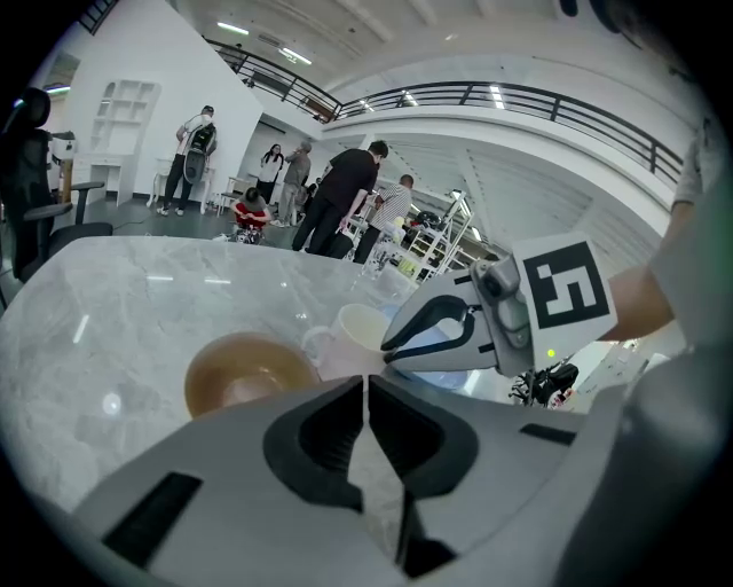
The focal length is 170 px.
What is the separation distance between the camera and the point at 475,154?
1905 mm

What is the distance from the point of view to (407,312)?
16.4 cm

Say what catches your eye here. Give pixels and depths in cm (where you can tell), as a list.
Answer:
- mug (352,333)
- bowl (244,374): 15.4 cm

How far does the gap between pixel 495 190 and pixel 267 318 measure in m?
3.841

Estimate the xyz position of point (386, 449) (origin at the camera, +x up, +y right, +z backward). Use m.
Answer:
(-0.094, 0.013, -0.081)

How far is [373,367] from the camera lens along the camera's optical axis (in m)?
0.168

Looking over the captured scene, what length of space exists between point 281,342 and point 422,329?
5.96 inches

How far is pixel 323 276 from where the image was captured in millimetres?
470

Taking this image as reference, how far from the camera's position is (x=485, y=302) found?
12.9 cm

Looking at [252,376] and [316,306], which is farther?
[316,306]

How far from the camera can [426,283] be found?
0.537 ft

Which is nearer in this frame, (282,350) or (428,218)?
(282,350)

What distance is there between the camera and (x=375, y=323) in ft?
0.729

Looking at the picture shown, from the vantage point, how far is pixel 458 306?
148mm

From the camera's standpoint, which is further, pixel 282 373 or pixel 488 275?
pixel 282 373

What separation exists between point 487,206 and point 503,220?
0.512m

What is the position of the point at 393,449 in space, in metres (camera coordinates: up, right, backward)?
(-0.088, 0.016, -0.076)

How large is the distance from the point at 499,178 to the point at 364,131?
2.531m
